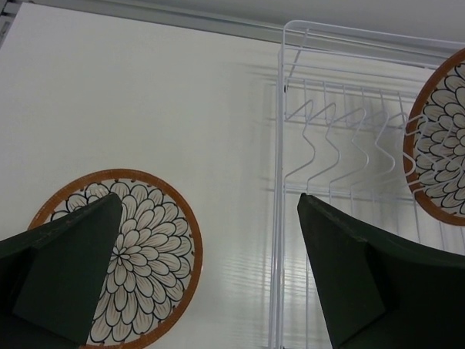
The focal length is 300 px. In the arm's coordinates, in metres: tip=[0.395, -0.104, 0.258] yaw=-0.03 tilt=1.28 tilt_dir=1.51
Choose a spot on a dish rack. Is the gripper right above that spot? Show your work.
Dish rack: pixel (349, 83)
Where the gripper would land: (195, 254)
Gap right in the picture: about 0.245 m
Gap up in the picture: about 0.271 m
Picture right, in the arm's axes = (cos(yaw), sin(yaw)) = (cos(-0.03), sin(-0.03)) = (1.000, -0.030)
Picture up, in the arm's axes = (-sin(yaw), cos(yaw)) = (0.030, 1.000)
Move = gap right * picture right + gap up * picture up = 0.245 * (1.000, -0.030) + 0.271 * (0.030, 1.000) = (0.253, 0.264) m
New position = tip + move = (0.395, -0.104) + (0.253, 0.264) = (0.648, 0.160) m
Length of the move = sqrt(0.253^2 + 0.264^2) = 0.366 m
Lined up (within 0.02 m)? 0.366 >= 0.02, so no
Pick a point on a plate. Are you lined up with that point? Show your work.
Plate: pixel (435, 135)
Where the gripper would land: (195, 254)
Gap right in the picture: about 0.309 m
Gap up in the picture: about 0.145 m
Picture right, in the arm's axes = (cos(yaw), sin(yaw)) = (cos(-0.03), sin(-0.03)) = (1.000, -0.030)
Picture up, in the arm's axes = (-sin(yaw), cos(yaw)) = (0.030, 1.000)
Move = gap right * picture right + gap up * picture up = 0.309 * (1.000, -0.030) + 0.145 * (0.030, 1.000) = (0.313, 0.136) m
New position = tip + move = (0.395, -0.104) + (0.313, 0.136) = (0.708, 0.032) m
Length of the move = sqrt(0.313^2 + 0.136^2) = 0.341 m
Lined up (within 0.02 m)? 0.341 >= 0.02, so no
